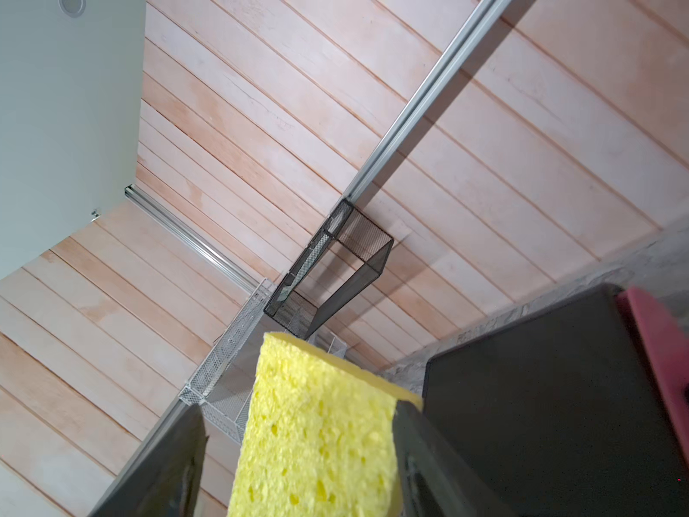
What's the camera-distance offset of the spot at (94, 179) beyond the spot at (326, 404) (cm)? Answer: Close to 56.9 cm.
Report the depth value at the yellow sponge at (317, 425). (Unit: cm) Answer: Roughly 11.6 cm.
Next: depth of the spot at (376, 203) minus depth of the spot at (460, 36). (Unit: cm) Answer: The gap is 23.2 cm.
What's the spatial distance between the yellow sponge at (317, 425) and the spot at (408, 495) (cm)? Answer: Best guess: 4.1 cm.
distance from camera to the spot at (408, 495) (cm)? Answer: The camera is 8.6 cm from the spot at (408, 495).
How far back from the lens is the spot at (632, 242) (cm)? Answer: Its depth is about 52.8 cm.
